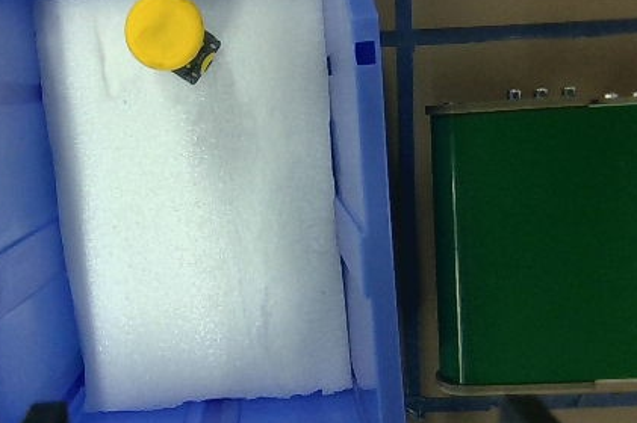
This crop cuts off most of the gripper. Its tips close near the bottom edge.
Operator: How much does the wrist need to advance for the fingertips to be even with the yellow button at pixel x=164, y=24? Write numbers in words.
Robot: One hundred eighty-seven millimetres
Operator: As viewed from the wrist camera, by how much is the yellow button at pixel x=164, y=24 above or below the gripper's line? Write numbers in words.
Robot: One hundred four millimetres up
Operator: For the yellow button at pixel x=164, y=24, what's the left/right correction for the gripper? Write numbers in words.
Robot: Forty-two millimetres left
